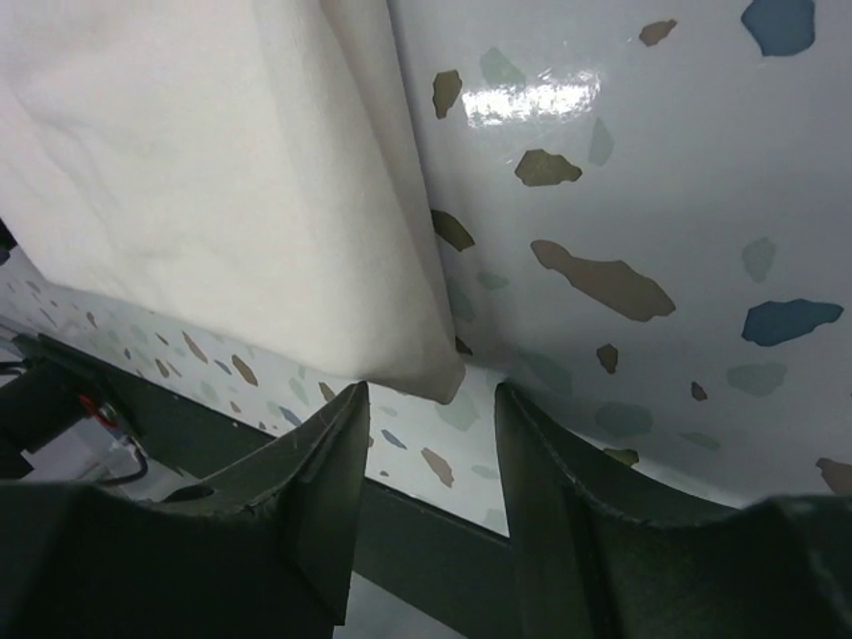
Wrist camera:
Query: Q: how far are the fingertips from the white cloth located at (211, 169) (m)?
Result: approx. 0.084 metres
